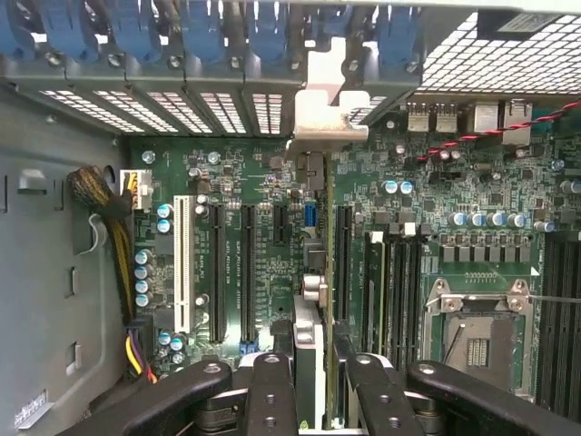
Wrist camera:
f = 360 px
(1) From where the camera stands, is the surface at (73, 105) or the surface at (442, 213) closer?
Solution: The surface at (73, 105).
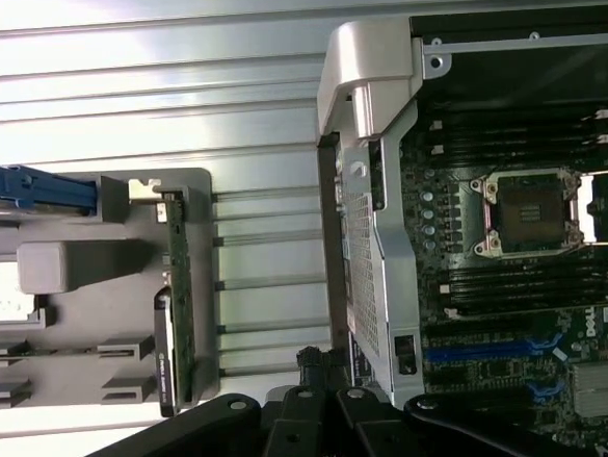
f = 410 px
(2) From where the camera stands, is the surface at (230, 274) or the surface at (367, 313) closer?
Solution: The surface at (367, 313).
